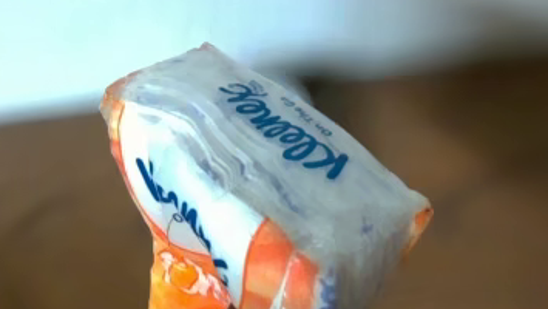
### What's the distance from my viewpoint to the spot at (468, 184) (cm)?
27.2

### How far is the spot at (504, 79) from me, looking through this camera (cm)?
28.0

### Range to the spot at (270, 2) (cm)?
29.0

### Depth of the spot at (110, 10) from the viewer (cm)?
30.8

### If I'm looking through this camera, how far away is the spot at (451, 102) (cm)?
28.9

### Let me know the depth of the spot at (414, 266). (in cm)
27.1

